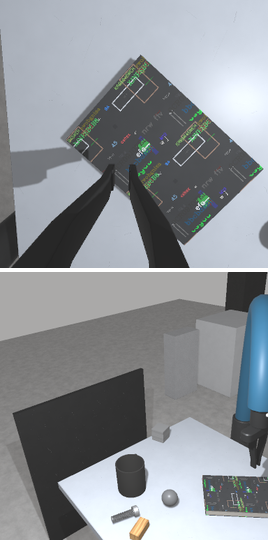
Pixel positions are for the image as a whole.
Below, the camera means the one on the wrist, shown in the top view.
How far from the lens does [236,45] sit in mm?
239

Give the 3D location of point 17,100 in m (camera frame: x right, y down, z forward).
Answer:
(-0.167, -0.049, 0.264)

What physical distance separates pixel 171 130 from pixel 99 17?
18.1 cm

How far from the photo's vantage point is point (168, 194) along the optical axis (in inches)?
10.03

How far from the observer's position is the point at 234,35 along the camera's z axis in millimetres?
237

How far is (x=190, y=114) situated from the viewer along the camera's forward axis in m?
0.236

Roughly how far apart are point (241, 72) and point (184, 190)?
17.9cm

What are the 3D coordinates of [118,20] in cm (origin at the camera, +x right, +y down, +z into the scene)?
(-2.0, -15.5, 24.0)

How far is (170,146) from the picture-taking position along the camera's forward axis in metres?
0.244

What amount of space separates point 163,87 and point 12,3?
23.8 centimetres

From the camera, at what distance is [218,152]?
24.2 cm

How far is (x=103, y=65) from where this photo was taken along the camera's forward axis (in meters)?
0.251

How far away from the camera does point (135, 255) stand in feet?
0.966
